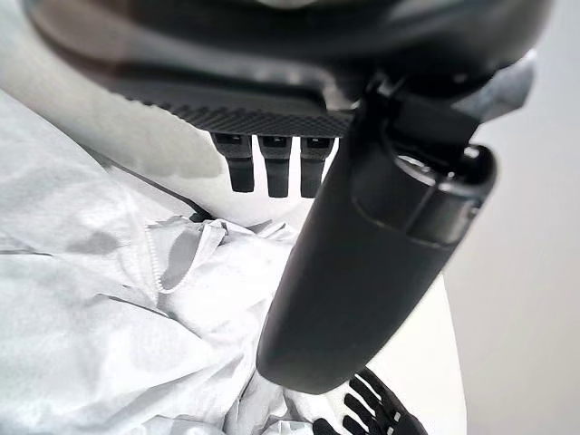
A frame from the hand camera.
What's the z-distance of the spot at column 278, row 236 from the camera? Round it. Use a full sentence.
Seen from the camera, the spot at column 278, row 236 lies at a depth of 35 cm.
What's the z-distance of the spot at column 68, row 355 from the camera? Round it. Use a full sentence.
Seen from the camera, the spot at column 68, row 355 lies at a depth of 17 cm.
What's the z-distance of the spot at column 124, row 129 from the camera? Round it. Use a full sentence.
Seen from the camera, the spot at column 124, row 129 lies at a depth of 22 cm.
What's the z-distance of the spot at column 325, row 33 from the camera? Round it. Use a full sentence.
Seen from the camera, the spot at column 325, row 33 lies at a depth of 4 cm.
What's the z-distance of the spot at column 16, row 82 from the camera? Round it. Use a full sentence.
Seen from the camera, the spot at column 16, row 82 lies at a depth of 18 cm.
What's the z-distance of the spot at column 195, row 333 from the camera? Round it. Use a full sentence.
Seen from the camera, the spot at column 195, row 333 lies at a depth of 25 cm.
Camera distance of the spot at column 326, row 130? Round it. Use a full sentence.
Seen from the camera, the spot at column 326, row 130 lies at a depth of 7 cm.
